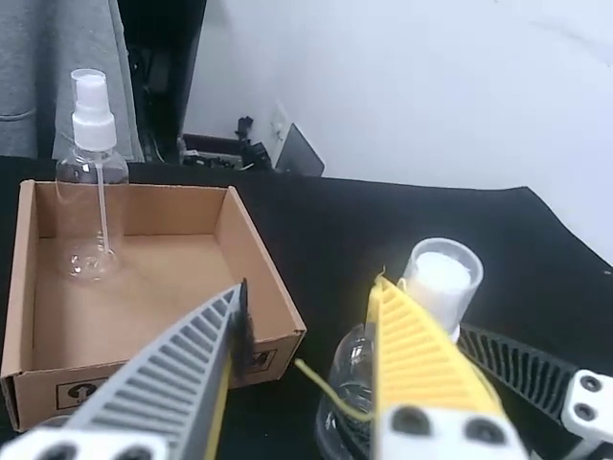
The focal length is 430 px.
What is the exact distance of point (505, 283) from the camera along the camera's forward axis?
18.30 inches

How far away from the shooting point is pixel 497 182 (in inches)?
28.95

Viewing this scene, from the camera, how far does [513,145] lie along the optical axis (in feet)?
2.310

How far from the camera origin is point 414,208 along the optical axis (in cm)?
53.1

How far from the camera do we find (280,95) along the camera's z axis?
4.655ft

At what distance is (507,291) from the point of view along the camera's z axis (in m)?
0.454

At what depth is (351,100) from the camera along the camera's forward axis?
1.080 meters

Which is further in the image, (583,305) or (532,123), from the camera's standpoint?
(532,123)

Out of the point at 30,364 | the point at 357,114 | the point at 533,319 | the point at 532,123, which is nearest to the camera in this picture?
the point at 30,364

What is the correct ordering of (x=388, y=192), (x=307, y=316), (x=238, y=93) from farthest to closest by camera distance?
(x=238, y=93)
(x=388, y=192)
(x=307, y=316)

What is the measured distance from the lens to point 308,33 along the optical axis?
1241 millimetres

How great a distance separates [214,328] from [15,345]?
156 millimetres

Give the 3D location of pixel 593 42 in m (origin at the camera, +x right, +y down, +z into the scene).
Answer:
(0.402, -0.244, 0.585)

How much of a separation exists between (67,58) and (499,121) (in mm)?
638

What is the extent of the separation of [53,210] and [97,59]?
0.266 meters

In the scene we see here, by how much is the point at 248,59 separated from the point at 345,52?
21.87 inches

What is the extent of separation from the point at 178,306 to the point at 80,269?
7.6 cm

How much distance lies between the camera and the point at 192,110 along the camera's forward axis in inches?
62.74

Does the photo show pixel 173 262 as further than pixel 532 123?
No

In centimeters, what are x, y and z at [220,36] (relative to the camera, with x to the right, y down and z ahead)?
(-25.2, -62.9, 147.1)

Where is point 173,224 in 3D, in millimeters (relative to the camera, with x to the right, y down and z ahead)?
(-103, 1, 368)

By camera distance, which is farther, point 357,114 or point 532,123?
point 357,114

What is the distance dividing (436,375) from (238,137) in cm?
162.7
